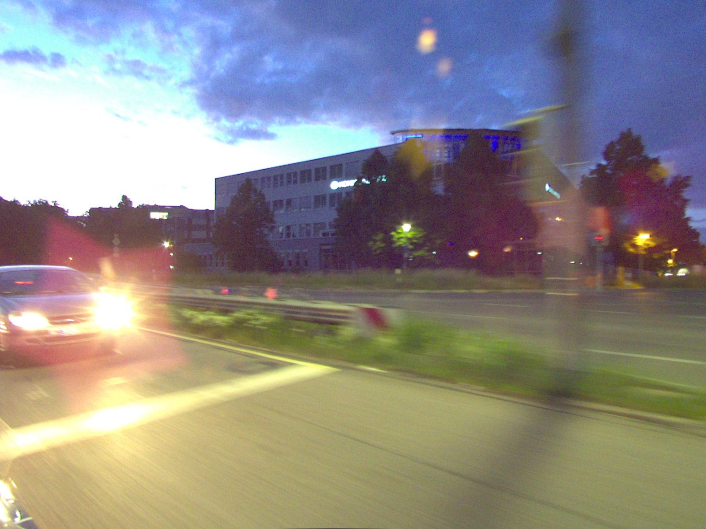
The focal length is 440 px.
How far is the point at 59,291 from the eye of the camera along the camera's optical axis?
7.52 m

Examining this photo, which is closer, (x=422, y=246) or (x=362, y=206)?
(x=422, y=246)

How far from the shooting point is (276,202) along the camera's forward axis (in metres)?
63.6

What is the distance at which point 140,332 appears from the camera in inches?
377

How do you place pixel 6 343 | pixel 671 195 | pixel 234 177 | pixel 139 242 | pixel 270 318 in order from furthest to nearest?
1. pixel 234 177
2. pixel 139 242
3. pixel 671 195
4. pixel 270 318
5. pixel 6 343

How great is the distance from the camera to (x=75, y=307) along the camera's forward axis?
674 centimetres

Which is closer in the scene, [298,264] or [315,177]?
[298,264]

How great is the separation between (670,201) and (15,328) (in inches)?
1736

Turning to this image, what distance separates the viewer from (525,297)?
62.0 feet

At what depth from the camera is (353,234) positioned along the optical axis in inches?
1736

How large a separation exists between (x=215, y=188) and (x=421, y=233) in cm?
4880

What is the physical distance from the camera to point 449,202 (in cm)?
3719

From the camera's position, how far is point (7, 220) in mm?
54928

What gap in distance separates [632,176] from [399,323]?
38.9 meters

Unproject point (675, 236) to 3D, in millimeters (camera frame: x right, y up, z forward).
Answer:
(27446, 2317, 38551)

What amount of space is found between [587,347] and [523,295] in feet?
41.4

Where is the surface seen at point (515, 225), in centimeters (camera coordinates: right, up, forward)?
(1344, 312, 3707)

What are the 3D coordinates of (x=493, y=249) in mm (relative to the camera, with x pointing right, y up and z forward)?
(11991, 1212, 37963)

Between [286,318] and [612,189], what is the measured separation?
37.3 meters

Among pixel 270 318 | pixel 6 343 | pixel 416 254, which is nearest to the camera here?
pixel 6 343

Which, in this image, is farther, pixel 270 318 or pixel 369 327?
pixel 270 318

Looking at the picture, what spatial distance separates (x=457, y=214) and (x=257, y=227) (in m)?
20.5

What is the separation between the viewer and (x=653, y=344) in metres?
8.21
